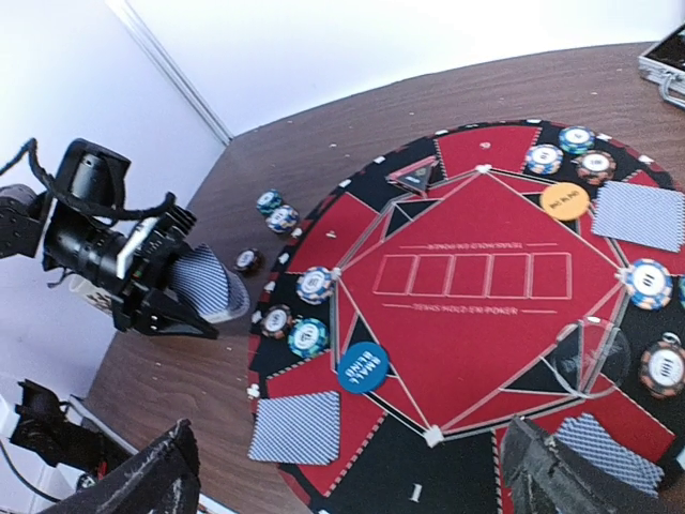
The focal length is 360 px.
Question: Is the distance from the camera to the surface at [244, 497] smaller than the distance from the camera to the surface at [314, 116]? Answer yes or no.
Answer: Yes

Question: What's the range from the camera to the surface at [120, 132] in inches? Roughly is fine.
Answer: Roughly 25 inches

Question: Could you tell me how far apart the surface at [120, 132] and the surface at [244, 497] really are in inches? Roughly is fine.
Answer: Roughly 29 inches

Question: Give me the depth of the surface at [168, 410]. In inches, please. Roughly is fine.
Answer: Roughly 15 inches

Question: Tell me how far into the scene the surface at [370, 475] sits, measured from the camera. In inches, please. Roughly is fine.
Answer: Roughly 10 inches

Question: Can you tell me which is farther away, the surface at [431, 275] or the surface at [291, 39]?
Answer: The surface at [291, 39]

